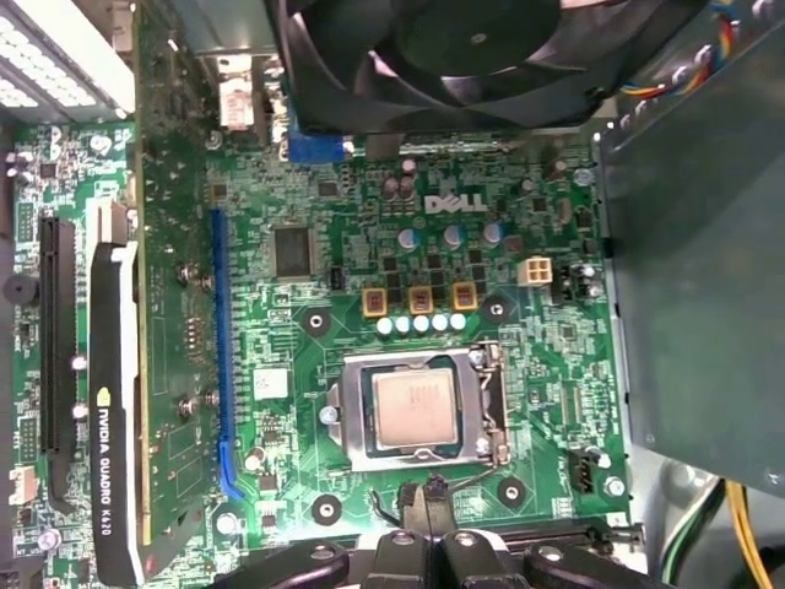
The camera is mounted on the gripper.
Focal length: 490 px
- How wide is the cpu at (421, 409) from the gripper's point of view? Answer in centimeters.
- Roughly 3.1 centimeters.
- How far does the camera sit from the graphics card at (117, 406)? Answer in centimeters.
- 12.1 centimeters or so.
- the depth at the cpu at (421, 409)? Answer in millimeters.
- Estimated at 187 millimeters.
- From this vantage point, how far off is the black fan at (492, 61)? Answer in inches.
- Somewhere near 4.6 inches.
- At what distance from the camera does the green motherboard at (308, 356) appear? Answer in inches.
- It's about 7.6 inches away.
